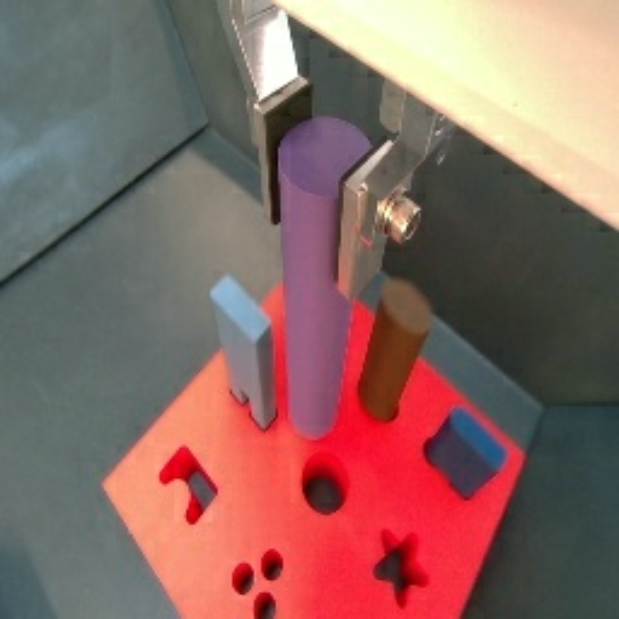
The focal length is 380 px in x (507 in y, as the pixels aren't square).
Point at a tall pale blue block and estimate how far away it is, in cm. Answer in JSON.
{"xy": [243, 327], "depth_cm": 22.0}
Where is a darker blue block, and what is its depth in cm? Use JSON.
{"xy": [463, 450], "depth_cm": 25.3}
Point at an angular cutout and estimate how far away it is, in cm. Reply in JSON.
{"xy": [184, 465], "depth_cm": 30.7}
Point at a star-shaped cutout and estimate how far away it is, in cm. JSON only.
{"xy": [397, 567], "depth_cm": 29.4}
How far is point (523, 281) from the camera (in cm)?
31.8
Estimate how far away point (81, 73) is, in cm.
44.9
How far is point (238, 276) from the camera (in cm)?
42.5
